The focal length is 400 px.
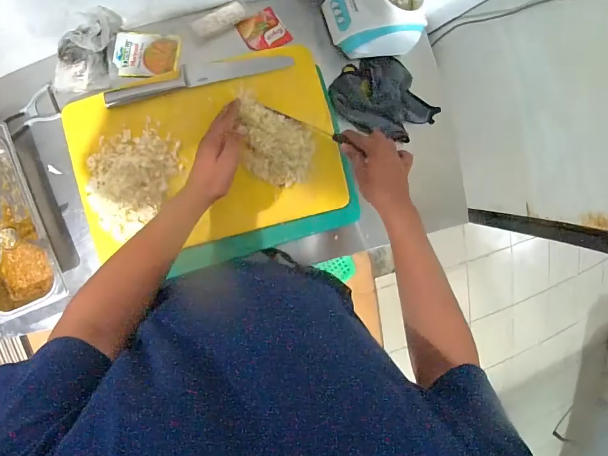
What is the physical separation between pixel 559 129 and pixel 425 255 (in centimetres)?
60.9

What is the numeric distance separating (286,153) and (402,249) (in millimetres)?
245

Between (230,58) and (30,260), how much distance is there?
50.4 centimetres

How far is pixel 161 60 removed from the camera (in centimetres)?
61.8

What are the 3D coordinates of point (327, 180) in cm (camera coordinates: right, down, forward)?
(4.2, -8.2, 68.3)

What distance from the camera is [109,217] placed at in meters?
0.597

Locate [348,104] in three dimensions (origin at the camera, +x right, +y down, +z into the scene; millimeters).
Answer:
(86, -219, 689)

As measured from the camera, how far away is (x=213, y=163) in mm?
536

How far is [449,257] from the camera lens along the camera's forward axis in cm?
168.0

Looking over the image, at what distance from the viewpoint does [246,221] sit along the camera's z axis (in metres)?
0.660

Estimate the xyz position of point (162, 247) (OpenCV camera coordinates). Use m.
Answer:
(-0.170, 0.023, 0.462)

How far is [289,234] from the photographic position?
697 millimetres

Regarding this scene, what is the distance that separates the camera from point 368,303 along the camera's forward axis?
146.9 cm

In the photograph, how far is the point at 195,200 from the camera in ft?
1.691

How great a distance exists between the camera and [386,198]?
1.851 feet

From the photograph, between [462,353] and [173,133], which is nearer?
[462,353]

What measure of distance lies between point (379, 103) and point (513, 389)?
1.814m

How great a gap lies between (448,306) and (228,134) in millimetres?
383

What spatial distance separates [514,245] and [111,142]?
1.852 m

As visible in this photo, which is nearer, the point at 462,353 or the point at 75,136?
the point at 462,353
